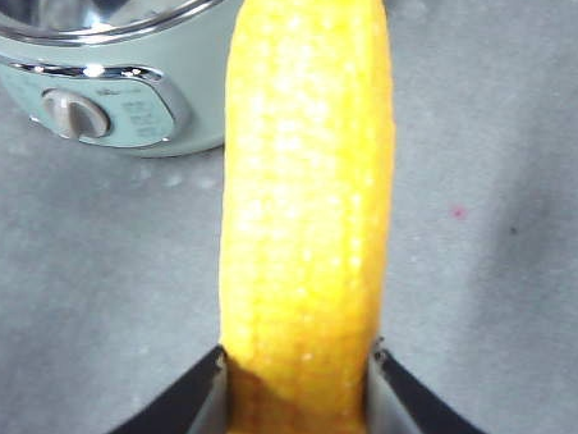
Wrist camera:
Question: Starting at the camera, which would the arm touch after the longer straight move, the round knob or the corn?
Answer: the round knob

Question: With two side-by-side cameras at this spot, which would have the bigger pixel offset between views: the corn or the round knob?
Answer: the corn

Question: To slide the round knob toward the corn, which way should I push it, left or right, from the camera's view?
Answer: right

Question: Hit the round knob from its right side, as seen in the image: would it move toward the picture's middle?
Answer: no

